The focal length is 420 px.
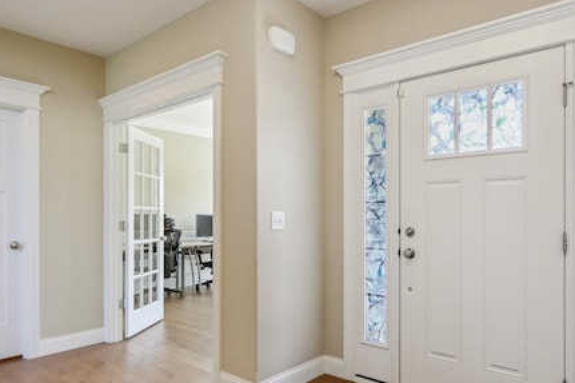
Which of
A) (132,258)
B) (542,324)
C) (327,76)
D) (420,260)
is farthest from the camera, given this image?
(132,258)

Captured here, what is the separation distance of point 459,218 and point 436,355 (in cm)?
86

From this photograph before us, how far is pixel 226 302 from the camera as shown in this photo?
2.75 m

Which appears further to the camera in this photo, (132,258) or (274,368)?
(132,258)

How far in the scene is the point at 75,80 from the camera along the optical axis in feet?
12.5

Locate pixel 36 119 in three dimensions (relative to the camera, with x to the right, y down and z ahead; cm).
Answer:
(-209, -60, 355)

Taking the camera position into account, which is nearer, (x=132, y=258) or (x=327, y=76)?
(x=327, y=76)

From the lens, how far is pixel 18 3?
9.89ft

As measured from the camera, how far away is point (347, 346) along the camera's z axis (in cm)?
290

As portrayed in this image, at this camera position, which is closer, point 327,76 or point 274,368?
point 274,368

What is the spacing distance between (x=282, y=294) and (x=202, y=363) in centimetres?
104

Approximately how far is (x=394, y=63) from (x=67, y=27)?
8.40ft

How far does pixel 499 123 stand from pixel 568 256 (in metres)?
0.79

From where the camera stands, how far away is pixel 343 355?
294 cm

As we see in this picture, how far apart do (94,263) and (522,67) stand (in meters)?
3.69

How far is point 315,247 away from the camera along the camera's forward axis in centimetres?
303

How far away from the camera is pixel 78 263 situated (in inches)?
148

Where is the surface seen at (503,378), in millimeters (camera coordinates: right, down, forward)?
(1194, 1034, 2243)

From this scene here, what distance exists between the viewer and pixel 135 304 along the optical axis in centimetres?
407

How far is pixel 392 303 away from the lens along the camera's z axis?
2.70m

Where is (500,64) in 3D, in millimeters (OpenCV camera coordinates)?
(1188, -701, 2333)

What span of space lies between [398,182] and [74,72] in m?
3.03

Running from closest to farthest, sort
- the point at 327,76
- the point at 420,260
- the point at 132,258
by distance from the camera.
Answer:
the point at 420,260 < the point at 327,76 < the point at 132,258
